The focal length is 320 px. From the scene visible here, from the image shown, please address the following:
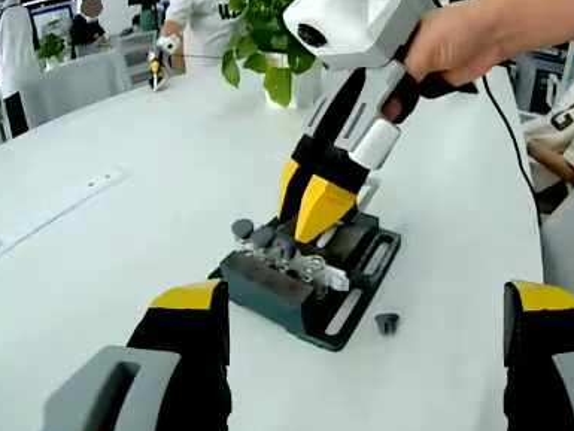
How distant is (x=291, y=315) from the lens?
0.754 feet

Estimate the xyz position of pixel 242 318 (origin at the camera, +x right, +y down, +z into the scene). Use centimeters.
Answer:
(-4.1, 8.9, 26.2)

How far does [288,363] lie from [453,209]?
10.73 inches

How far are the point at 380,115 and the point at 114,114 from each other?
0.852 metres

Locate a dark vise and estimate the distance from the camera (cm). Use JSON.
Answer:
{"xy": [321, 288], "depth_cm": 23.9}

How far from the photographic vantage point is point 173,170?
486 millimetres

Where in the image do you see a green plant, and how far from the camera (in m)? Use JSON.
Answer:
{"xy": [263, 51], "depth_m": 0.612}

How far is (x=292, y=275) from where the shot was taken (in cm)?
24.2

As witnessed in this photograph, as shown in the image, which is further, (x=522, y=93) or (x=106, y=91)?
(x=522, y=93)

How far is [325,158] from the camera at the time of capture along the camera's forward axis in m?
0.211

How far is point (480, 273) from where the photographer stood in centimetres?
26.5

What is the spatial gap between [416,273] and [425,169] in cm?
22.0

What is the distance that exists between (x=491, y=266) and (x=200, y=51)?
138.0 cm

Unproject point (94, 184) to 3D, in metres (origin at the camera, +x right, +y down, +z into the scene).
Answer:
(-0.329, -0.032, 0.461)

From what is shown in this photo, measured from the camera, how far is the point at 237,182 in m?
0.446

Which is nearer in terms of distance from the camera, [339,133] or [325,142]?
[339,133]

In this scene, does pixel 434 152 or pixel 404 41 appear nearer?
pixel 404 41

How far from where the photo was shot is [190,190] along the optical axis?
0.435 meters

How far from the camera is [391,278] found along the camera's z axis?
28.3 cm
